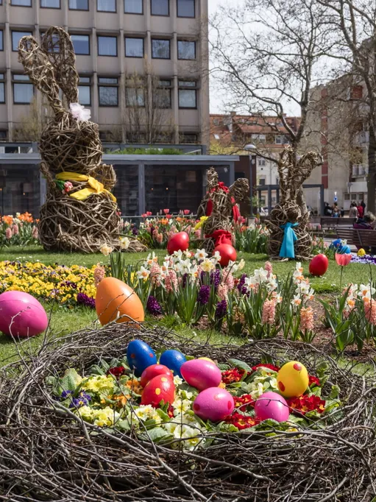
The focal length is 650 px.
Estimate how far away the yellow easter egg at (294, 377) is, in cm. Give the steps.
Edges: (292, 360), (292, 397)
Real span ≈ 17.8 cm
Span in the image = 397 - 360 = 37 px
Depth = focal length · real span / span in the image = 650 · 17.8 / 37 = 312.7 cm
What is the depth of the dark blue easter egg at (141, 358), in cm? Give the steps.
Edges: (130, 341), (149, 366)
Real span ≈ 16.8 cm
Span in the image = √((149 - 130)² + (366 - 341)²) = 31 px
Depth = focal length · real span / span in the image = 650 · 16.8 / 31 = 352.3 cm
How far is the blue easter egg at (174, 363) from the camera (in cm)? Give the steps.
Edges: (159, 358), (180, 374)
Real span ≈ 14.1 cm
Span in the image = √((180 - 159)² + (374 - 358)²) = 26 px
Depth = focal length · real span / span in the image = 650 · 14.1 / 26 = 352.5 cm
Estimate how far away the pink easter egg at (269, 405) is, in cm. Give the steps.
Edges: (254, 406), (288, 406)
Real span ≈ 15.1 cm
Span in the image = 288 - 254 = 34 px
Depth = focal length · real span / span in the image = 650 · 15.1 / 34 = 288.7 cm
